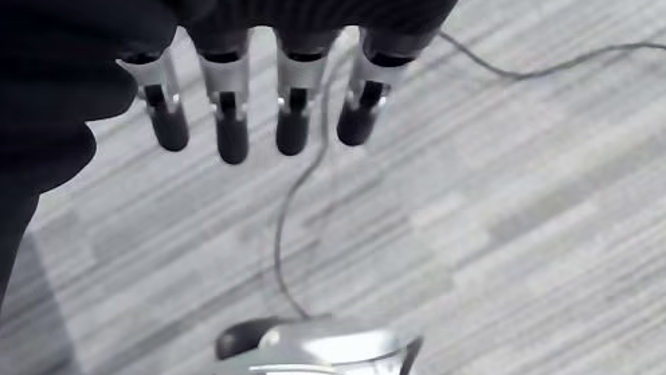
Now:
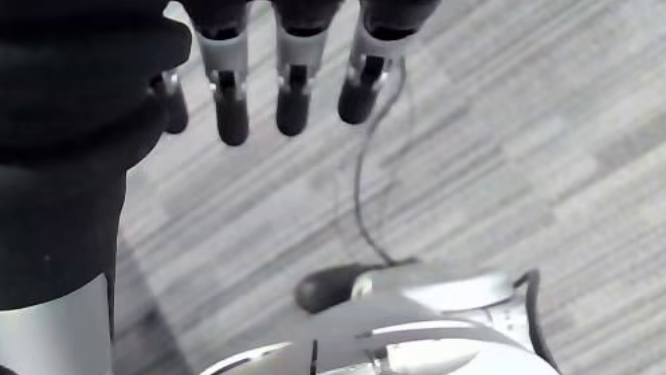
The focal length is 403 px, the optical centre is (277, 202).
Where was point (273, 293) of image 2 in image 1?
[193, 343]
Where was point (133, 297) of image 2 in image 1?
[49, 342]
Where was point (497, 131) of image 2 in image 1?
[406, 201]
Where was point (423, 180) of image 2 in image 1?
[341, 241]
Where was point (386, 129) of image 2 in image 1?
[308, 192]
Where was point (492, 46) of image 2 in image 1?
[404, 127]
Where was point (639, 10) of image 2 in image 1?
[526, 107]
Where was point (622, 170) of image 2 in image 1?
[510, 244]
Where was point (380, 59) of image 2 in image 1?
moved
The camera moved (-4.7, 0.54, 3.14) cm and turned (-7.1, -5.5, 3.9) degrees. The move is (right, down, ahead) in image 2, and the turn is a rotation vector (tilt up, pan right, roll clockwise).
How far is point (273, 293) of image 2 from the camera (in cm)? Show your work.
Same point in image 1: (193, 343)
Lens distortion: small
Corrected for the turn = (193, 343) rotated by (7.1, 5.5, -3.9) degrees = (243, 291)
Disparity in x = 243 - 273 = -30 px
Pixels from centre = 243 - 277 = -34 px
Depth = (focal length * move right - pixels from centre * move ahead) / disparity = (403 * (-4.7) - (-34) * 3.14) / (-30) = (-1894.1 - (-106.76)) / (-30) = -1787.34 / (-30) = 59.6 cm
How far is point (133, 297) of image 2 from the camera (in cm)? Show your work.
Same point in image 1: (49, 342)
Lens distortion: small
Corrected for the turn = (49, 342) rotated by (7.1, 5.5, -3.9) degrees = (112, 296)
Disparity in x = 112 - 133 = -21 px
Pixels from centre = 112 - 277 = -165 px
Depth = (focal length * move right - pixels from centre * move ahead) / disparity = (403 * (-4.7) - (-165) * 3.14) / (-21) = (-1894.1 - (-518.1)) / (-21) = -1376 / (-21) = 65.5 cm
